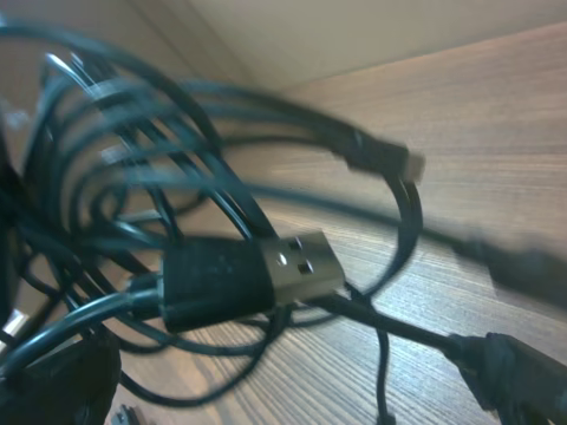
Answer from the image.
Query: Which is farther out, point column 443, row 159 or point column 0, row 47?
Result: point column 0, row 47
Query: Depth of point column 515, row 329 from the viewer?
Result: about 11.8 in
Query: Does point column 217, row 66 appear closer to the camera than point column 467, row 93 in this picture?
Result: no
